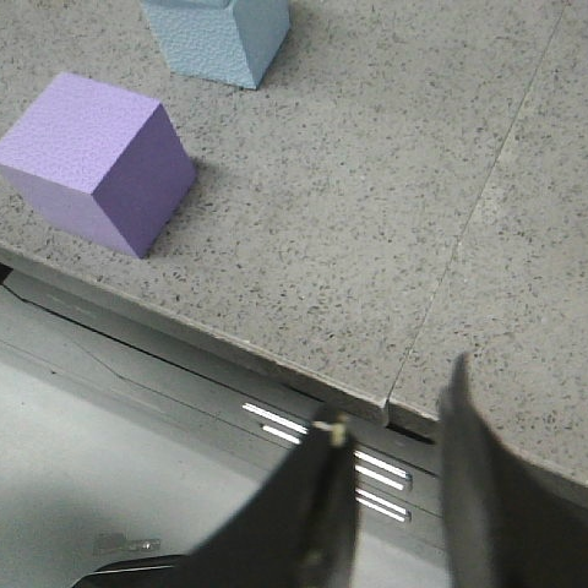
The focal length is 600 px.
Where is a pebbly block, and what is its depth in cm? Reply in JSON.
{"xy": [227, 42], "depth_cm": 34.9}
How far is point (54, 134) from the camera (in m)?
0.291
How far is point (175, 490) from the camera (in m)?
1.118
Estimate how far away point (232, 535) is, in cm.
7.2
